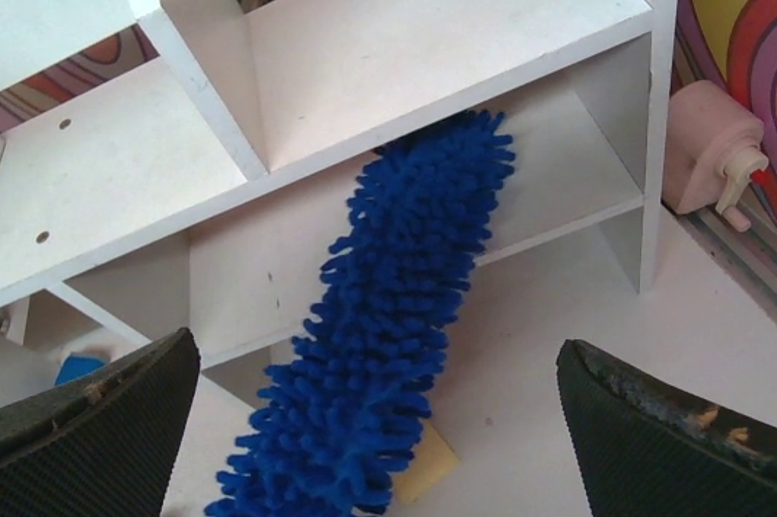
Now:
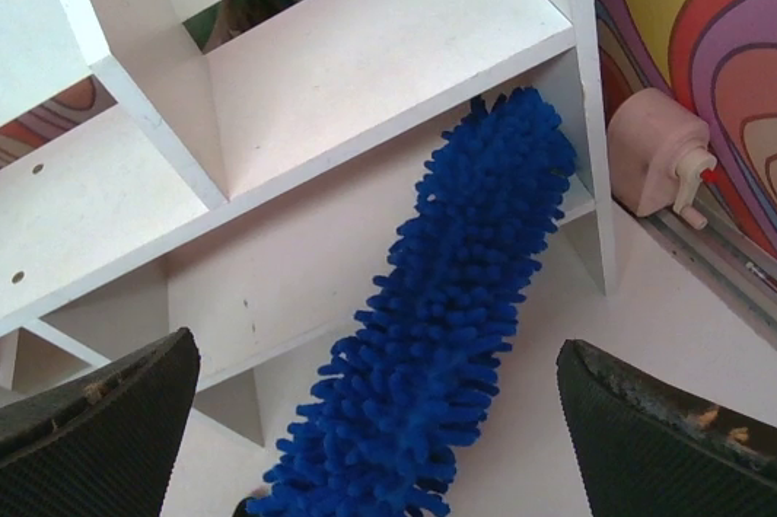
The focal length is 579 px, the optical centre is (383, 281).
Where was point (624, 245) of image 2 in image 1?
[664, 243]
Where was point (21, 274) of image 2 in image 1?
[45, 234]
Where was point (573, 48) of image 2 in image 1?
[648, 34]
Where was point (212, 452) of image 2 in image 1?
[224, 424]
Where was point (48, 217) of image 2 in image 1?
[75, 176]
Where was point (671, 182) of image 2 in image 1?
[717, 181]
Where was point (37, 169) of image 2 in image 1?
[64, 125]
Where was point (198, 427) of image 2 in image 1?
[214, 400]
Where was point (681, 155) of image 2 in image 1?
[732, 153]
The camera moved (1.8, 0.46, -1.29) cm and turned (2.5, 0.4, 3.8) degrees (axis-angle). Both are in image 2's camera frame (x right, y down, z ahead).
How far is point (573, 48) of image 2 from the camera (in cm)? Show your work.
In image 1: (648, 34)
Lens distortion: small
With the camera's turn undone = (648, 34) rotated by (-2.5, -0.4, -3.8) degrees = (623, 48)
Disparity in x = 623 - 573 = 50 px
Pixels from centre = 623 - 383 = 240 px
Depth = (focal length · move right - pixels from centre · move ahead) / disparity = (579 · 1.8 - 240 · (-1.29)) / 50 = (1042.2 - (-309.6)) / 50 = 1351.8 / 50 = 27.0 cm
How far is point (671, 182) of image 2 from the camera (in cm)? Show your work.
In image 1: (717, 181)
Lens distortion: small
With the camera's turn undone = (717, 181) rotated by (-2.5, -0.4, -3.8) degrees = (703, 186)
Disparity in x = 703 - 671 = 32 px
Pixels from centre = 703 - 383 = 320 px
Depth = (focal length · move right - pixels from centre · move ahead) / disparity = (579 · 1.8 - 320 · (-1.29)) / 32 = (1042.2 - (-412.8)) / 32 = 1455 / 32 = 45.5 cm
